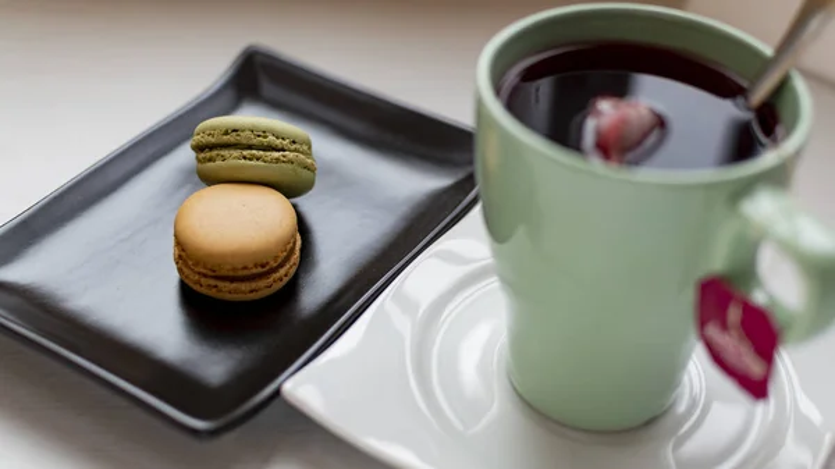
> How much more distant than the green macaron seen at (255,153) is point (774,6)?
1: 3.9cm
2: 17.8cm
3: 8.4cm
3
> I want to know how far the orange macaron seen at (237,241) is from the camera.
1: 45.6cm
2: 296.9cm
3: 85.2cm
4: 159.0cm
1
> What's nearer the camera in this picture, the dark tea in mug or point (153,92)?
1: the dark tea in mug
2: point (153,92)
1
